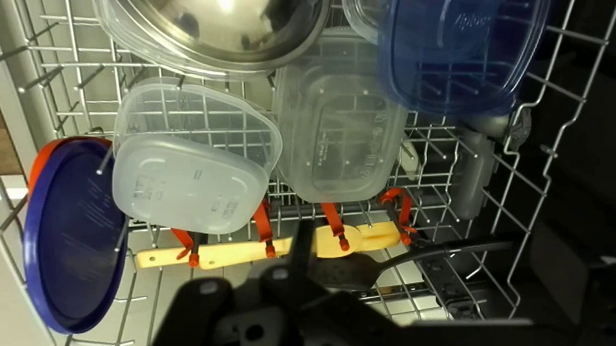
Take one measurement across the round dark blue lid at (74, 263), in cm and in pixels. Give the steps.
Real size ~ 18.3 cm
Endpoints: (74, 136), (74, 334)
Size in the image = 334 - 136 = 198 px
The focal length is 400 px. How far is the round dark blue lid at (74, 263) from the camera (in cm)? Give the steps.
Depth = focal length * real size / size in the image = 400 * 18.3 / 198 = 37.0 cm
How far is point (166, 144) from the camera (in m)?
0.37
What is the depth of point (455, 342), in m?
0.09
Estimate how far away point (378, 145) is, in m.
0.43
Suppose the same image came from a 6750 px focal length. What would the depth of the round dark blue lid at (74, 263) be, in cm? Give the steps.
Depth = focal length * real size / size in the image = 6750 * 18.3 / 198 = 623.9 cm
